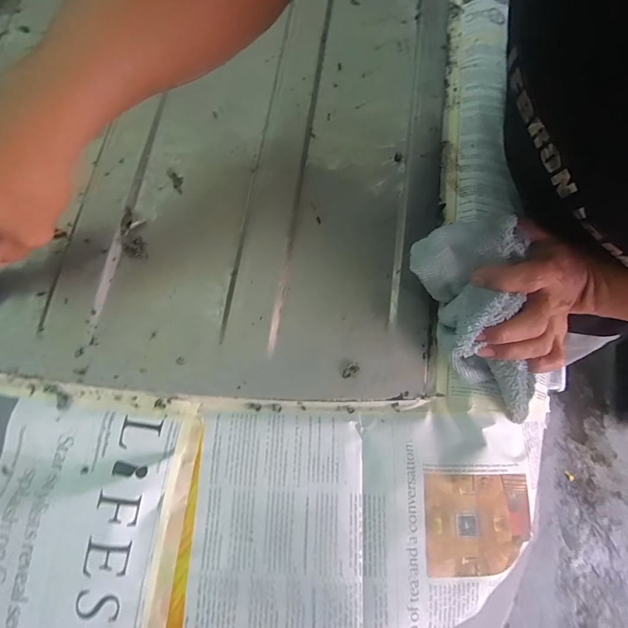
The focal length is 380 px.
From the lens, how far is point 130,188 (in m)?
0.358

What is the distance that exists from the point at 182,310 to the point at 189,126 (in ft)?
0.649

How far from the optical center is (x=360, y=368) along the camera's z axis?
1.090ft

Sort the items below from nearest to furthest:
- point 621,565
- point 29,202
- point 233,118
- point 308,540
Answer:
1. point 29,202
2. point 308,540
3. point 233,118
4. point 621,565

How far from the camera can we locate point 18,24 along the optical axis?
0.410 meters

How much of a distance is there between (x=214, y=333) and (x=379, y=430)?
0.165 meters

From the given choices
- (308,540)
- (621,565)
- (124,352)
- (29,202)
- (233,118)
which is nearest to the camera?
(29,202)

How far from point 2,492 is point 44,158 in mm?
251

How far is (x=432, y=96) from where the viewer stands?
0.422 metres

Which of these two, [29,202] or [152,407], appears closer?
[29,202]

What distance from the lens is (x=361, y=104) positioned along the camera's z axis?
0.411m

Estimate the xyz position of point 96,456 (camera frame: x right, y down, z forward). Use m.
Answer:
(-0.174, 0.113, 0.299)

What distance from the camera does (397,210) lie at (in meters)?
0.378

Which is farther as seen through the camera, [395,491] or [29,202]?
[395,491]

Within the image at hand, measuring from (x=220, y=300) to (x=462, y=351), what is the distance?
8.25 inches

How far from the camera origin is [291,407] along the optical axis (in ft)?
1.068

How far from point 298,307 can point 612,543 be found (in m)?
2.097

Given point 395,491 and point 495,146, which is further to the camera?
point 495,146

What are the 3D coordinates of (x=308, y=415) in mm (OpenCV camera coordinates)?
(-5, 87, 323)

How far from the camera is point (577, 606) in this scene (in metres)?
1.626

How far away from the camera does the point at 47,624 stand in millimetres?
273

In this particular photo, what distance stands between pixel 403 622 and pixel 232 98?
0.498 metres

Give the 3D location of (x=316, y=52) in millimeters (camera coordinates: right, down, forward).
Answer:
(3, -294, 419)
